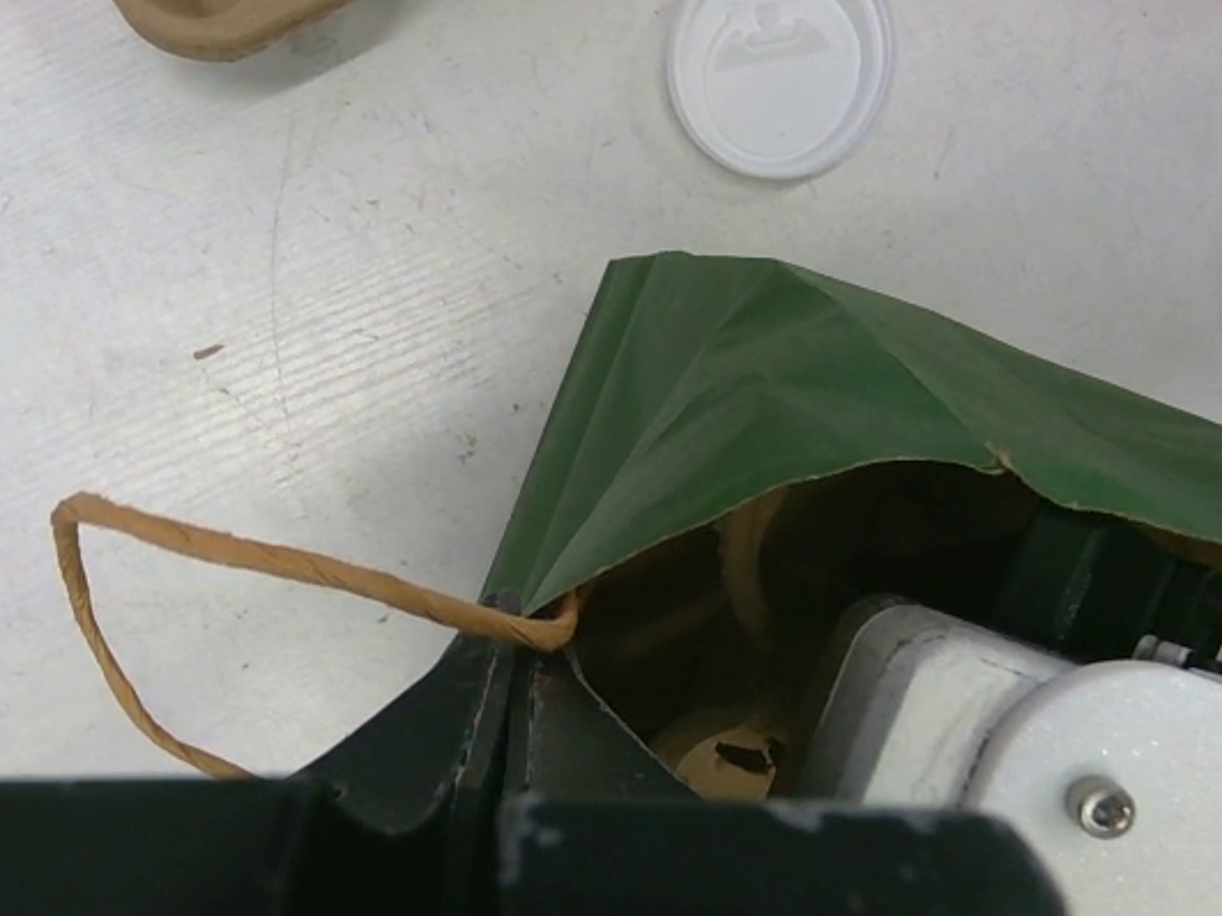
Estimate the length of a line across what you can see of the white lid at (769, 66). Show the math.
Real span ≈ 9.5 cm
Edge pixels: (670, 66), (891, 66)
Apparent span = 891 - 670 = 221 px
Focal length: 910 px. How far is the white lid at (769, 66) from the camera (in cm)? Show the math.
Distance = focal length * real span / apparent span = 910 * 9.5 / 221 = 39.1 cm
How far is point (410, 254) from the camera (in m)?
0.372
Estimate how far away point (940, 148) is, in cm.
39.5
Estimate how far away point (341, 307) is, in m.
0.372
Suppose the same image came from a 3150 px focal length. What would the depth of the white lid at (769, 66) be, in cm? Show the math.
Distance = focal length * real span / apparent span = 3150 * 9.5 / 221 = 135.4 cm
